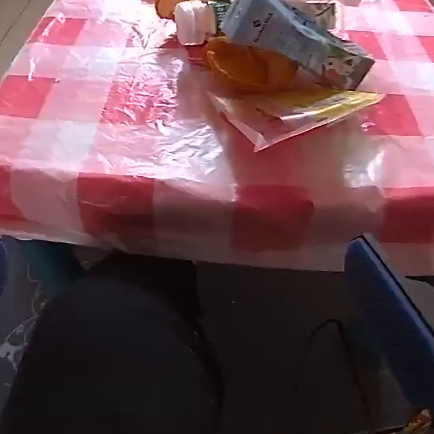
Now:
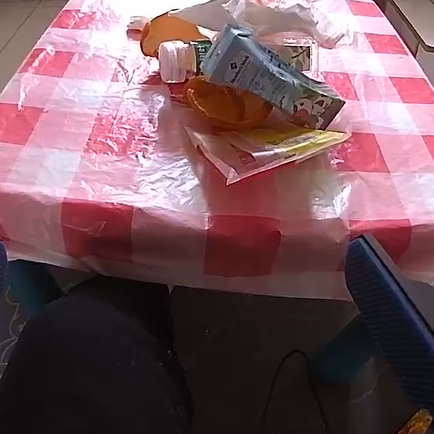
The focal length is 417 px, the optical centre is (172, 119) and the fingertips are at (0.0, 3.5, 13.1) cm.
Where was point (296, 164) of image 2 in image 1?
[327, 128]
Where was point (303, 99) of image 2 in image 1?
[331, 58]
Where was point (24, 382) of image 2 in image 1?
[40, 377]
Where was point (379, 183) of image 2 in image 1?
[413, 148]
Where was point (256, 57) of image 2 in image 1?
[281, 14]
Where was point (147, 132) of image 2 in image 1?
[167, 98]
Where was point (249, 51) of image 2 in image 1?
[273, 8]
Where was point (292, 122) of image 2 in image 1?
[320, 83]
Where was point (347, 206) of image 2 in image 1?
[381, 172]
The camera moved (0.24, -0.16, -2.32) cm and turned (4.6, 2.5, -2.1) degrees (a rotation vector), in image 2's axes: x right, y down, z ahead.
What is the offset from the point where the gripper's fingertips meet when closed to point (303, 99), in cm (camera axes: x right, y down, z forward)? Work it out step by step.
Match in image 1: (331, 58)
Lens distortion: too large to triangulate
Estimated depth ≈ 34.1 cm
Right of the camera ≈ 11.1 cm
Down from the camera ≈ -1.7 cm
Offset = (right, down, depth) - fingertips = (11.1, -1.7, 34.1) - (0.0, 3.5, 13.1) = (11.1, -5.2, 21.0) cm
Between the fingers? no
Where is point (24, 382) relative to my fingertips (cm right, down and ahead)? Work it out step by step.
Match in image 1: (40, 377)
Lens distortion: too large to triangulate
Estimated depth ≈ 19.1 cm
Right of the camera ≈ -8.4 cm
Down from the camera ≈ 14.9 cm
Offset = (right, down, depth) - fingertips = (-8.4, 14.9, 19.1) - (0.0, 3.5, 13.1) = (-8.4, 11.4, 6.0) cm
Between the fingers? no
